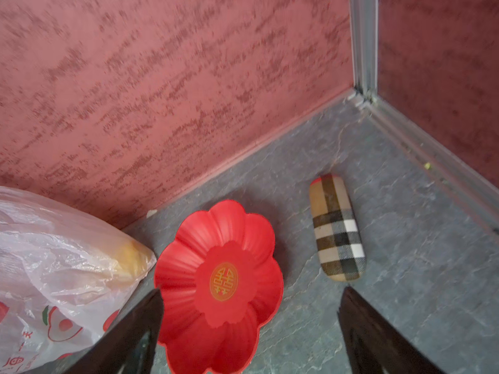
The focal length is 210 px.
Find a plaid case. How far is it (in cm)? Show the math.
Location: (336, 227)
Edges: (314, 232), (357, 224)
Span in pixels = sqrt((357 - 314)^2 + (232 - 224)^2) = 44 px
Actual span ≈ 6.1 cm
Distance = focal length * actual span / span in pixels = 210 * 6.1 / 44 = 29.1 cm
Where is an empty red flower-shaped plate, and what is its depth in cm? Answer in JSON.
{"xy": [222, 246], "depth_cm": 43.1}
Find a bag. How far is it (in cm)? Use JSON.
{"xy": [34, 259], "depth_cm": 38.0}
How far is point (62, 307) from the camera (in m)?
0.38
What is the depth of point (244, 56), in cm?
38.1
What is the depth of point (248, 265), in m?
0.39
